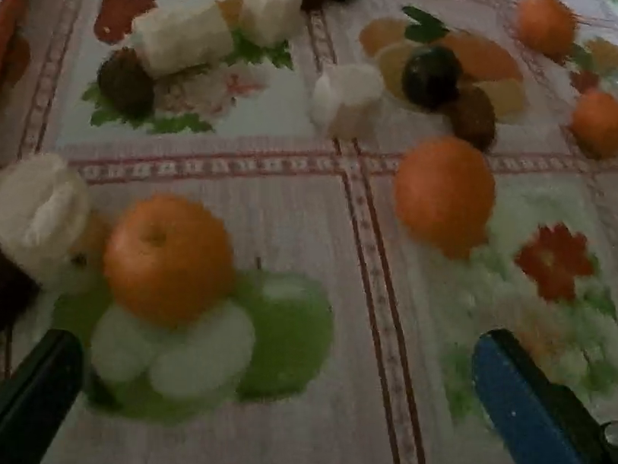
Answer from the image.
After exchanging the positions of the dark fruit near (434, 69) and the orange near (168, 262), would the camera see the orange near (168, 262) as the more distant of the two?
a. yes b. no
a
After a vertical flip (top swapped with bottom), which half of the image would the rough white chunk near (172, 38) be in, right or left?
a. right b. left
b
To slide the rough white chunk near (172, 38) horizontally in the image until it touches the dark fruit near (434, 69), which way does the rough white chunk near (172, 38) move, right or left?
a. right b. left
a
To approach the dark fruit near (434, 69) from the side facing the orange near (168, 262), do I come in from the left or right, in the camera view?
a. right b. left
b
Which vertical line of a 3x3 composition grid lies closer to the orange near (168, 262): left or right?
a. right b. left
b
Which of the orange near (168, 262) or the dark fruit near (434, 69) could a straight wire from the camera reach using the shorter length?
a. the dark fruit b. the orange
b
